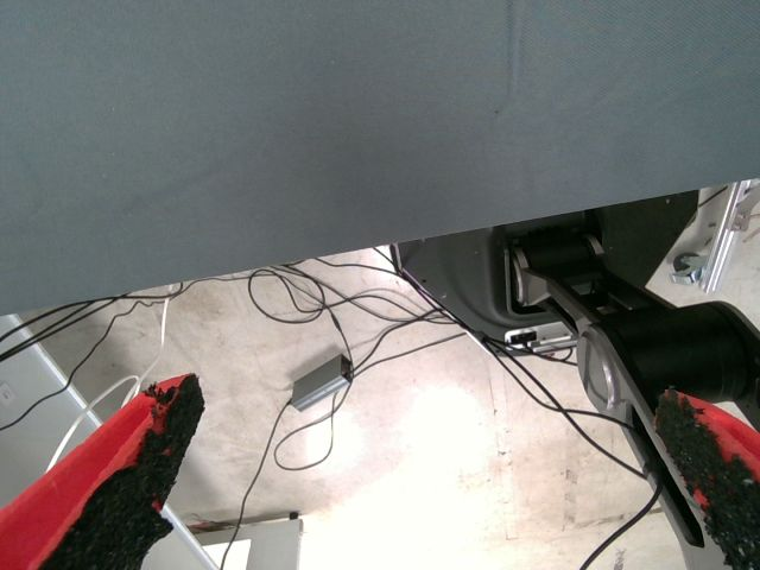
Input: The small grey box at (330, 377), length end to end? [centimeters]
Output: 24.4
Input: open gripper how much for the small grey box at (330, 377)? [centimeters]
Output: 10.2
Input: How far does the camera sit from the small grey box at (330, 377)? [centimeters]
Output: 155.4
